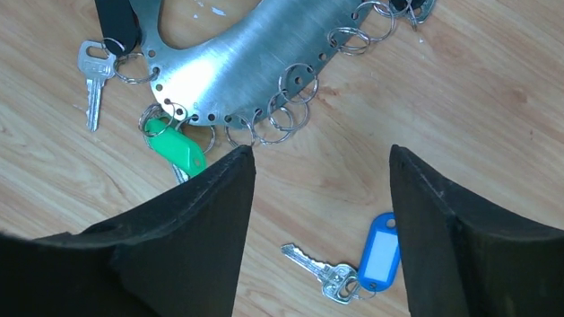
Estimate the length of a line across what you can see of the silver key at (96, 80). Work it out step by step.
Real size ≈ 5.0 cm
Edges: (96, 42), (96, 127)
Size in pixels = 127 - 42 = 85 px
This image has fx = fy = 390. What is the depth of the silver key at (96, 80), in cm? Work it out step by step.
Distance from the camera = focal length · real size / size in pixels = 390 · 5.0 / 85 = 22.9 cm
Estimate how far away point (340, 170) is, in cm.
22.4
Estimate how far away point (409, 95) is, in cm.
21.7
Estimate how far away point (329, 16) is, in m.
0.211
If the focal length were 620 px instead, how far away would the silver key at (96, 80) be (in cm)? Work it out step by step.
Distance from the camera = focal length · real size / size in pixels = 620 · 5.0 / 85 = 36.5 cm
